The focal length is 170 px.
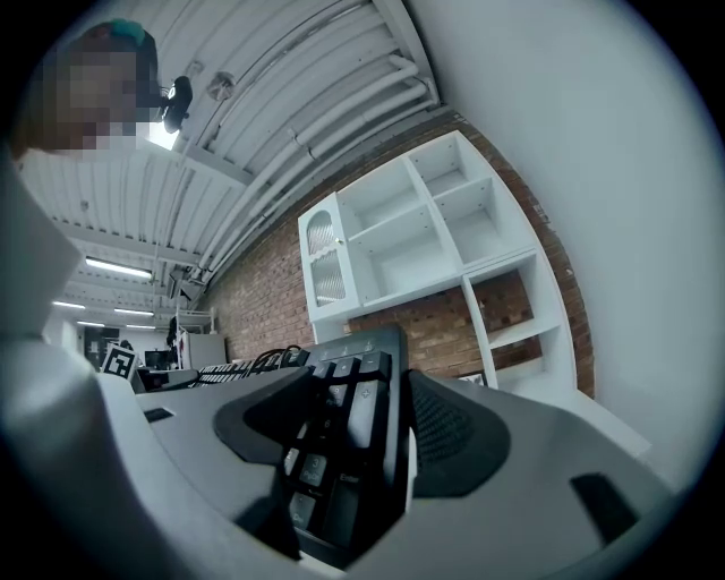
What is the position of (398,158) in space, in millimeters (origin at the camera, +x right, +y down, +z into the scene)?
(171, -630, 712)

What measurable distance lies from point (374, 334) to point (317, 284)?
0.76m

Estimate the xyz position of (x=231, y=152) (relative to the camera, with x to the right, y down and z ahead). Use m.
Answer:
(-1.258, -1.285, 1.132)

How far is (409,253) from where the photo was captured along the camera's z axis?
34.68 inches

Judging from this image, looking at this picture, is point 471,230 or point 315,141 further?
point 315,141

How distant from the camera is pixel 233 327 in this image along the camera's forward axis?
6.350 ft

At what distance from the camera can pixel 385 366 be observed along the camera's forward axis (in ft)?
0.30

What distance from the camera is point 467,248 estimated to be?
73.8cm

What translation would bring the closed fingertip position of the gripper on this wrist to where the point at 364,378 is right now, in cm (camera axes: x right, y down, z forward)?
(0.8, -0.1, -1.7)

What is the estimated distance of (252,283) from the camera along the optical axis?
70.61 inches

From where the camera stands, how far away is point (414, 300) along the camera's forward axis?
90.3 centimetres

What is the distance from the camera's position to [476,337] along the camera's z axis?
72.3 cm

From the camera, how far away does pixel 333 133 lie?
1001 mm

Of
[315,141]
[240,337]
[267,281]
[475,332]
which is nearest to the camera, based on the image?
[475,332]

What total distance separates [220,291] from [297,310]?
2154 mm

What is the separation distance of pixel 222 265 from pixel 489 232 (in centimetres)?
335.0

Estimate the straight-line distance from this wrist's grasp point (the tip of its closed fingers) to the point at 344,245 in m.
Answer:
0.71

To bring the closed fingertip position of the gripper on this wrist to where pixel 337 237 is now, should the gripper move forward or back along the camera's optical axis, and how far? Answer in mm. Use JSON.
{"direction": "forward", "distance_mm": 694}

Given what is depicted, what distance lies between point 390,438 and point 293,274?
1496mm

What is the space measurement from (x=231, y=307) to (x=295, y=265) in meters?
1.47

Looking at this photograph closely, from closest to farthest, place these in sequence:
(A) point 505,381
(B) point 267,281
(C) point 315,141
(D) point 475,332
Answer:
(A) point 505,381 → (D) point 475,332 → (C) point 315,141 → (B) point 267,281

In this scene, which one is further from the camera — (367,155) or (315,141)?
(367,155)

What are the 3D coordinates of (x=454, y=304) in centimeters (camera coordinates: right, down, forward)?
(46.2, 8.9, 79.7)

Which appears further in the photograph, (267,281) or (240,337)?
(240,337)

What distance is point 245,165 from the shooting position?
1324mm

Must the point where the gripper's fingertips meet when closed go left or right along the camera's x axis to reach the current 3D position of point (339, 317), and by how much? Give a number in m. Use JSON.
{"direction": "left", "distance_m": 0.115}

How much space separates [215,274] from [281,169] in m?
2.43
